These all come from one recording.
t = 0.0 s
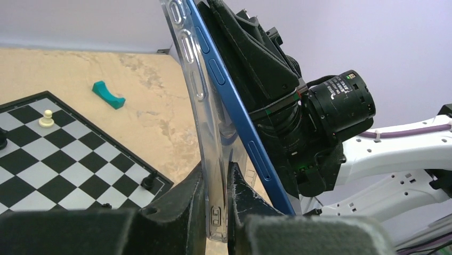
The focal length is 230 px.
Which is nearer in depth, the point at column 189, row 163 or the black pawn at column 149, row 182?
the black pawn at column 149, row 182
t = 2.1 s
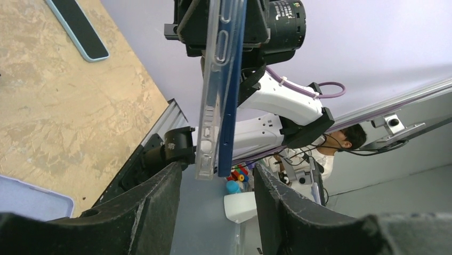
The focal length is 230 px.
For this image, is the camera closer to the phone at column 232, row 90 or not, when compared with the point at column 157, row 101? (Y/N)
Y
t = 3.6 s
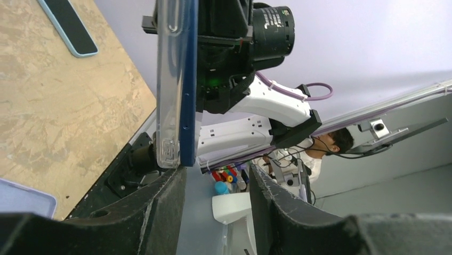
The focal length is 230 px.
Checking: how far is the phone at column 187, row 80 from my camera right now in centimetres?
9.0 centimetres
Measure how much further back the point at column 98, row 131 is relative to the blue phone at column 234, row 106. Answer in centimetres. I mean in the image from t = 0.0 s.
34.2 centimetres
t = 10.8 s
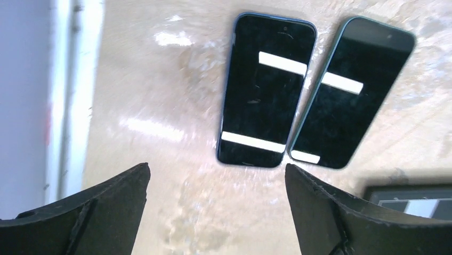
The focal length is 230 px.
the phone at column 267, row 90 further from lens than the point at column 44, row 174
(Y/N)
N
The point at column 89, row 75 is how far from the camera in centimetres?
20.2 centimetres
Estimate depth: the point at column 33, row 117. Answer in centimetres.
21.8 centimetres
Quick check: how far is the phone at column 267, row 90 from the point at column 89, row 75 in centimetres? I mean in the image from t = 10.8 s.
16.0 centimetres
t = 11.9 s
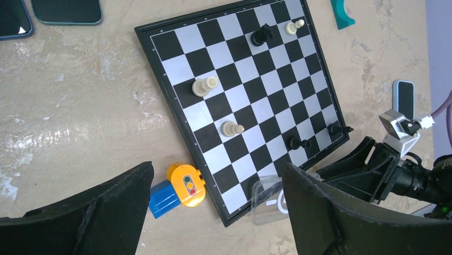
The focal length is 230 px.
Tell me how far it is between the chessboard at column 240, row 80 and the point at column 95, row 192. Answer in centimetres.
29.9 centimetres
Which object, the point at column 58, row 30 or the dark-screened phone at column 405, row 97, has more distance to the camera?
the dark-screened phone at column 405, row 97
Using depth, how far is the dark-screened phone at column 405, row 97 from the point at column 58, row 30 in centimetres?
73.6 centimetres
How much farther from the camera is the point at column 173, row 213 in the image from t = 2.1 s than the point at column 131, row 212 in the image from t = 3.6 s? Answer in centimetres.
5.2 centimetres
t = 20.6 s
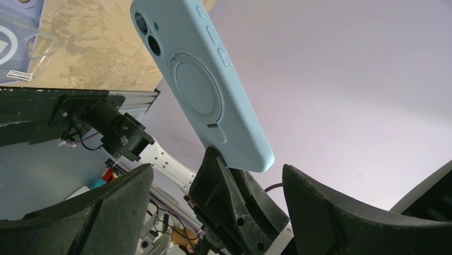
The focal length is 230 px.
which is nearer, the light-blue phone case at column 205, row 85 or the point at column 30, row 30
the light-blue phone case at column 205, row 85
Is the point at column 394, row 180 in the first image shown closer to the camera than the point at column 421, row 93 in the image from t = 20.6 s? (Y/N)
Y
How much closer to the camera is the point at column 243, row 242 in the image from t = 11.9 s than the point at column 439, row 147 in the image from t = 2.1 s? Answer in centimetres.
218.4 centimetres
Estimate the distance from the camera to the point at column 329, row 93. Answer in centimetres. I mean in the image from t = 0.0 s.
23.3 centimetres
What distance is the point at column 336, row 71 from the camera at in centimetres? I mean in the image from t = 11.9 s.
49.1 centimetres
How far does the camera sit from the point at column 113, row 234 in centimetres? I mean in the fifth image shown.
9.6 centimetres
